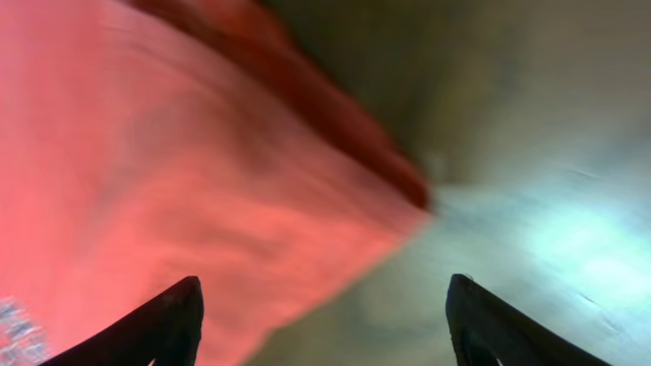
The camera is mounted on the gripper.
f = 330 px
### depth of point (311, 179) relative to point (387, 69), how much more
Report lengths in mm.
Around 24 mm.

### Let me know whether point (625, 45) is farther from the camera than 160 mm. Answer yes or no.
No.

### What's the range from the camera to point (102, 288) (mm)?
Around 227 mm.

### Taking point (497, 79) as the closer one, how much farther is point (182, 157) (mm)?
Around 56 mm.

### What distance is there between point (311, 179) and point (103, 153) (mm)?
Around 126 mm.

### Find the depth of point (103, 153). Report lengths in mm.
Around 185 mm.

